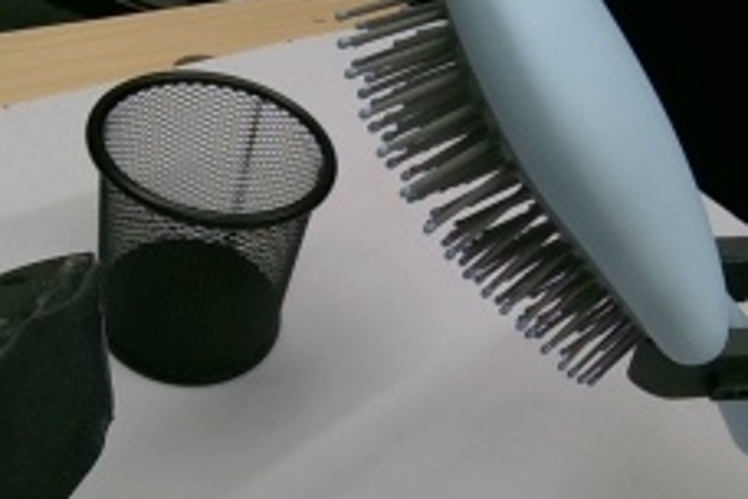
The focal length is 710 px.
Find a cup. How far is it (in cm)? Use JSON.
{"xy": [211, 152], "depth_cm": 31.1}
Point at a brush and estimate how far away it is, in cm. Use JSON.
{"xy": [516, 116], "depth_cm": 12.1}
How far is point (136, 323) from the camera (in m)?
0.284
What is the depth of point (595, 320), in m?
0.161
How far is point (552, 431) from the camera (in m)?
0.344
